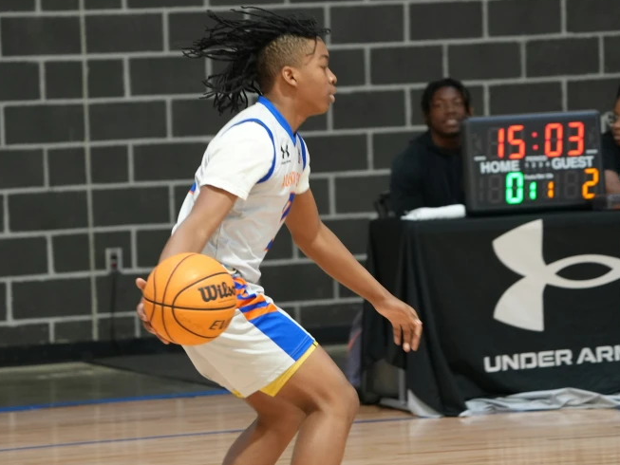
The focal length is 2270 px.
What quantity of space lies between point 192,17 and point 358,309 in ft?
8.22

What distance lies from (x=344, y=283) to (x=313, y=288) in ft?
30.6

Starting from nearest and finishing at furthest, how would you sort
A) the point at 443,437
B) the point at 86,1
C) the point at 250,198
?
the point at 250,198, the point at 443,437, the point at 86,1

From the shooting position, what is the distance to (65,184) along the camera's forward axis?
15959 millimetres

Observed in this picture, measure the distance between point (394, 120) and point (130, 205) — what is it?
206 cm

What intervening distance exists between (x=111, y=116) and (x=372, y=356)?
4.98 metres

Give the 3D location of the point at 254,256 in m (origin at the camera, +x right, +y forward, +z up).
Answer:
(-0.16, 6.56, -0.07)

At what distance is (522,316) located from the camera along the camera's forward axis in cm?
1132

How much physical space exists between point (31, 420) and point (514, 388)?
8.38ft

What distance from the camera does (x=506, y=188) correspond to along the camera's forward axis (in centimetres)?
1138

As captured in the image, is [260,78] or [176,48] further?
[176,48]

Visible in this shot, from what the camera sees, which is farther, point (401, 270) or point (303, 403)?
point (401, 270)

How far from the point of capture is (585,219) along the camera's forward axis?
11430 mm

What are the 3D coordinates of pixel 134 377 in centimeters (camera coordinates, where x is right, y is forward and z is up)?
(-114, 1471, -94)

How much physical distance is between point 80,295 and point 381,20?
9.69ft

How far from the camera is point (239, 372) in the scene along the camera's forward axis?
6.33m

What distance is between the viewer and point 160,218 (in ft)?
53.0

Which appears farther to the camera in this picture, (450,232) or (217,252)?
(450,232)

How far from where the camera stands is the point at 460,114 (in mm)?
12974

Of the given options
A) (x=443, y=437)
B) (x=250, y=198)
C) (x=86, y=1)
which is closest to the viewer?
(x=250, y=198)

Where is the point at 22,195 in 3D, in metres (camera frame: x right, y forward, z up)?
(-2.00, 15.82, 0.26)

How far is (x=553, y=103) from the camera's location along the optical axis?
1695cm

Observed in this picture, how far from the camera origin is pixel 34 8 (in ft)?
51.7
